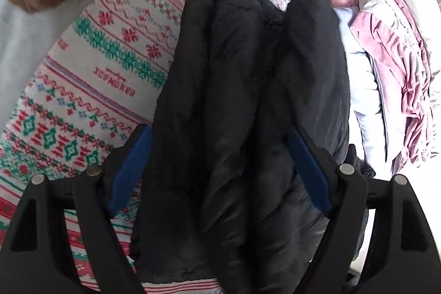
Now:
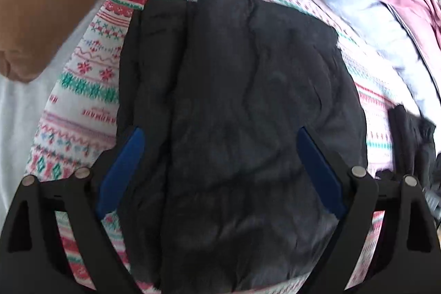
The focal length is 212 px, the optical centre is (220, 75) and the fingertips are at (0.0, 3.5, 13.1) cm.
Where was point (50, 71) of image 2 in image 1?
[65, 8]
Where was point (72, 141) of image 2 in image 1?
[77, 104]
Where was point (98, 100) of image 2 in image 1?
[115, 62]
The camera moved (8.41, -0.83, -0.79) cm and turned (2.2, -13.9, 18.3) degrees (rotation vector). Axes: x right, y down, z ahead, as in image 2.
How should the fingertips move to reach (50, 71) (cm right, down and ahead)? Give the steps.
In image 1: (65, 8)
Lens distortion: too large to triangulate
Depth by eye ≈ 18.3 cm
Right of the camera ≈ -19.3 cm
Down from the camera ≈ -0.5 cm
From the fingertips = (right, down, depth) − fingertips = (-19.3, -0.5, 18.3) − (0.0, 3.5, 13.1) = (-19.3, -4.0, 5.2) cm
Is that point where the fingertips would close? no
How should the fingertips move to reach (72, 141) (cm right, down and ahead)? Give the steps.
In image 1: (77, 104)
Lens distortion: too large to triangulate
Depth by eye ≈ 16.9 cm
Right of the camera ≈ -15.0 cm
Down from the camera ≈ 6.7 cm
From the fingertips = (right, down, depth) − fingertips = (-15.0, 6.7, 16.9) − (0.0, 3.5, 13.1) = (-15.0, 3.2, 3.8) cm
Is that point where the fingertips would close? no
